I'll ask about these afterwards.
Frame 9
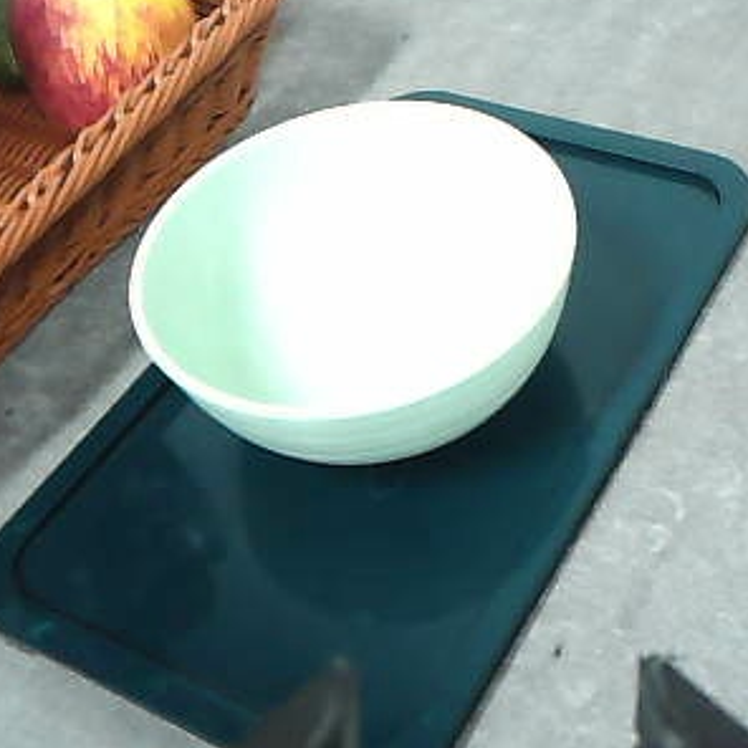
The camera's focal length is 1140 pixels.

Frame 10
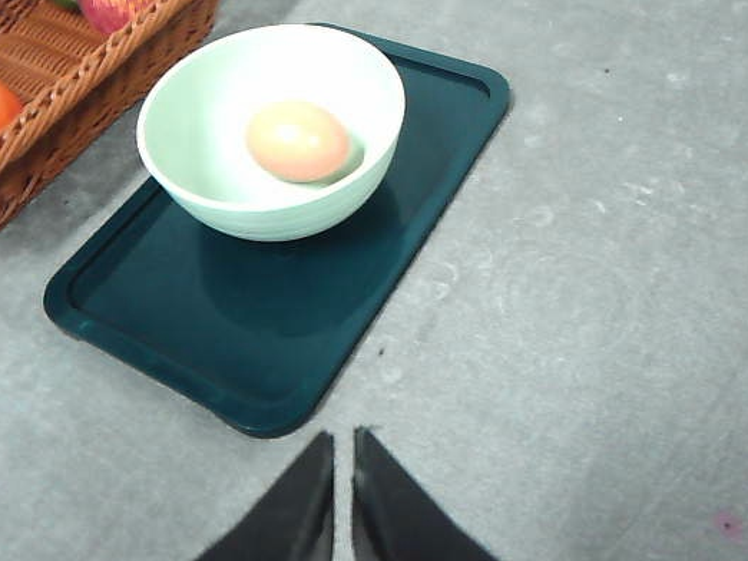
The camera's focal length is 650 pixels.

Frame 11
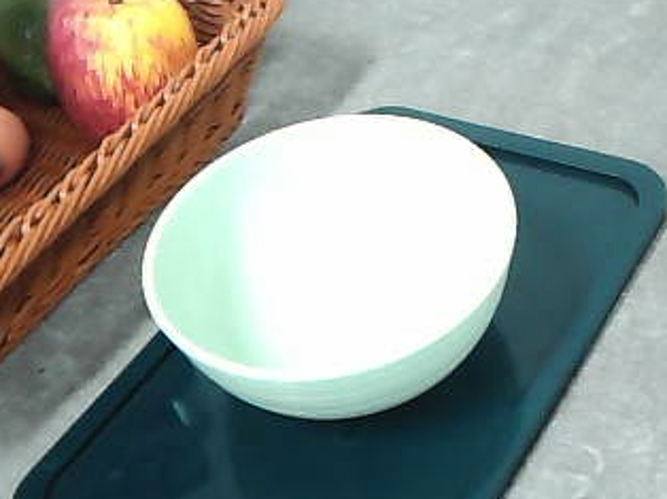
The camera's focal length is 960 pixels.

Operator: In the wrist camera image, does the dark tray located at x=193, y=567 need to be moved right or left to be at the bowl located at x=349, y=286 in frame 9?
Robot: Right.
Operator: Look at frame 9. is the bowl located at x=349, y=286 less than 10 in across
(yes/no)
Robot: Yes.
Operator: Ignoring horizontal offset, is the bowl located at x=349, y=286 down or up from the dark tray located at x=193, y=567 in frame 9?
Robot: Up.
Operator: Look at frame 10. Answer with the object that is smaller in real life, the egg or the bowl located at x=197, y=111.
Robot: The egg.
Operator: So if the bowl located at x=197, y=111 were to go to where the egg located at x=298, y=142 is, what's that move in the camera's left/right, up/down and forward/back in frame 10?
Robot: Right by 2.2 in, down by 0.8 in, back by 0.7 in.
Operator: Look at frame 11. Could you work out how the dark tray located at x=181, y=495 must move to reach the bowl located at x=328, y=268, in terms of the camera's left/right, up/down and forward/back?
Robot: Right by 2.0 in, up by 3.5 in, forward by 1.7 in.
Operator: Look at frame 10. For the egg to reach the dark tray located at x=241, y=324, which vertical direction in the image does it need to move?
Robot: Down.
